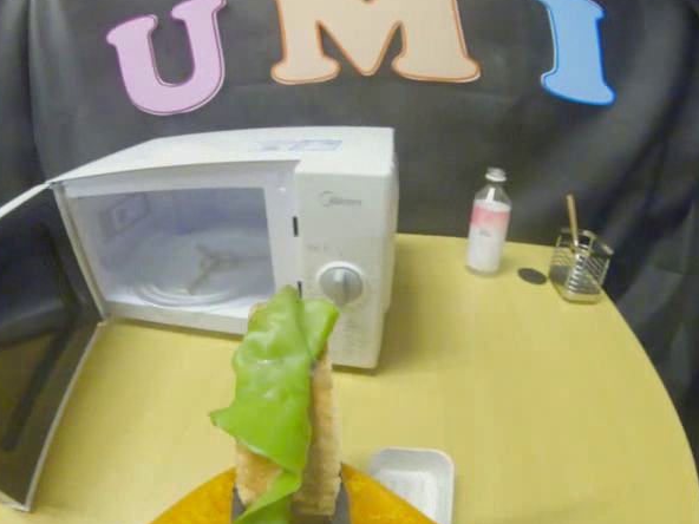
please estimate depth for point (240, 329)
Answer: 46.0 centimetres
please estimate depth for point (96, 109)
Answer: 66.1 centimetres
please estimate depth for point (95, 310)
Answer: 43.6 centimetres
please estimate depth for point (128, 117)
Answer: 67.6 centimetres
